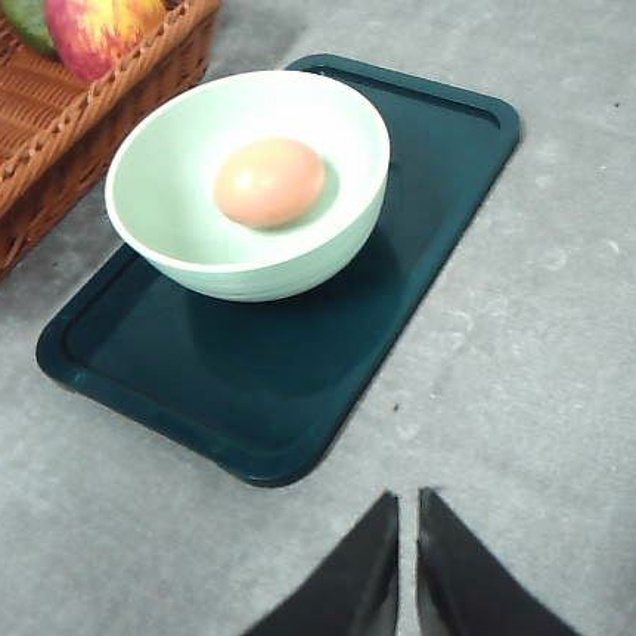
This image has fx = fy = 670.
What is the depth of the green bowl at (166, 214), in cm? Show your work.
Actual size ~ 12.7 cm
Edge pixels: (105, 185), (384, 185)
Apparent size = 384 - 105 = 279 px
Distance = focal length * actual size / apparent size = 670 * 12.7 / 279 = 30.5 cm
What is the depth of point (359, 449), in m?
0.30
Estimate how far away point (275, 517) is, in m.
0.29
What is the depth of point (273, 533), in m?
0.28
